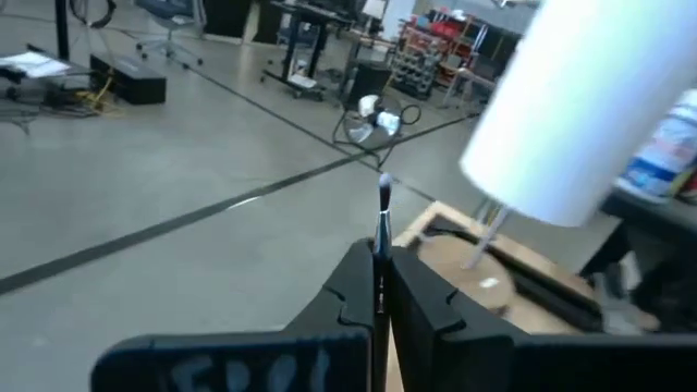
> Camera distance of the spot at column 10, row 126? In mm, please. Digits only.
1907
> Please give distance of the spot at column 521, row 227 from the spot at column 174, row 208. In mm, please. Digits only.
2438
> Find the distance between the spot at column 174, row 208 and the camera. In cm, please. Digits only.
176.5
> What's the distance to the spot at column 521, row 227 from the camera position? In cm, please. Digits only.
275.8
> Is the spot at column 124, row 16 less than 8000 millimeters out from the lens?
Yep
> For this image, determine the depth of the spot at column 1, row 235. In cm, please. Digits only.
134.0
